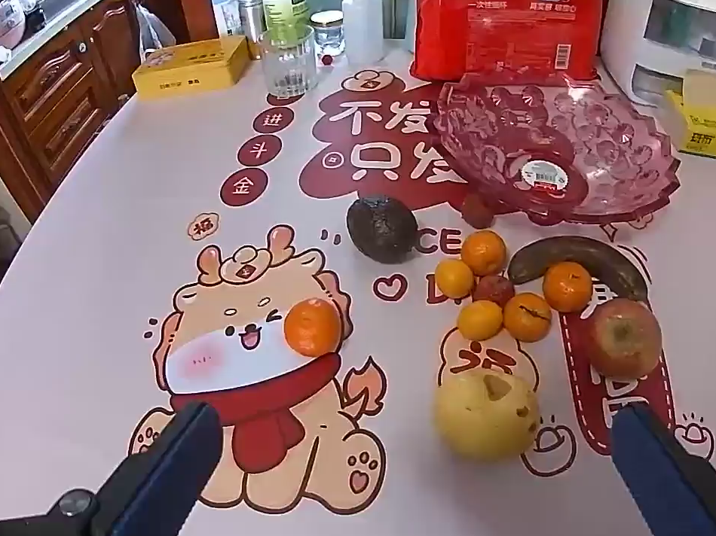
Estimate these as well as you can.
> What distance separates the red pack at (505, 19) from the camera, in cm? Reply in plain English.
The red pack at (505, 19) lies at roughly 55.8 centimetres from the camera.
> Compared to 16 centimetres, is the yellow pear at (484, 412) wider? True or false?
false
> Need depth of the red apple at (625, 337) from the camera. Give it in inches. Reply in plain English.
The red apple at (625, 337) is at a depth of 12.7 inches.
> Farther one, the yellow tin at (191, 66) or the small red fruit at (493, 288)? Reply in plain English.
Of the two, the yellow tin at (191, 66) and the small red fruit at (493, 288), the farther is the yellow tin.
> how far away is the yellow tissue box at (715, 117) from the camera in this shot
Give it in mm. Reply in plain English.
From the viewpoint of this photo, the yellow tissue box at (715, 117) is 519 millimetres away.
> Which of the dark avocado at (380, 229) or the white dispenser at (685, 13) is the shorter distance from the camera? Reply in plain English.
Of the dark avocado at (380, 229) and the white dispenser at (685, 13), the one in front from the camera's view is the dark avocado.
